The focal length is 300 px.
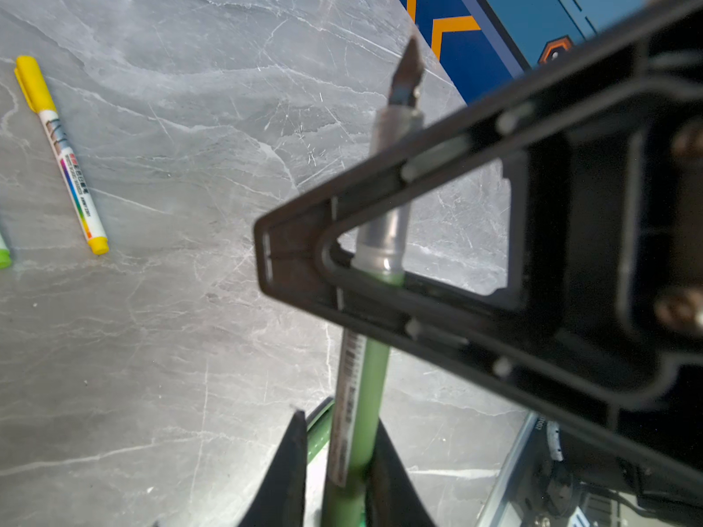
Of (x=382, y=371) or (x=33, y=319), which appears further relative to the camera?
(x=33, y=319)

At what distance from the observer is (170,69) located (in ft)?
0.817

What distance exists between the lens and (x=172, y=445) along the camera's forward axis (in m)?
0.177

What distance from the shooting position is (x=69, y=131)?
19.7cm

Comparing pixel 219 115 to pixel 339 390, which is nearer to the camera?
pixel 339 390

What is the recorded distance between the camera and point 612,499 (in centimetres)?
34.7

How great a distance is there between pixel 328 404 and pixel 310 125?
253 millimetres

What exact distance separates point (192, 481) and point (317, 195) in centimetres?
20.2

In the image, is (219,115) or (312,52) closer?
(219,115)

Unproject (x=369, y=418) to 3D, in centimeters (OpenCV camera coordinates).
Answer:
(0.4, 3.4, 7.1)

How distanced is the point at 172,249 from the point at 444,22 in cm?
57.6

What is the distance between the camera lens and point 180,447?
0.179 m

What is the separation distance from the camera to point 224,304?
0.706 feet

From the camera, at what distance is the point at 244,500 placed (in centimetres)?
18.7

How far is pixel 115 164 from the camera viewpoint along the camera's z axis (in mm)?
206

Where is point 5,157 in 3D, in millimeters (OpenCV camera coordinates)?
(-221, -64, 175)

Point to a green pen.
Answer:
(364, 388)
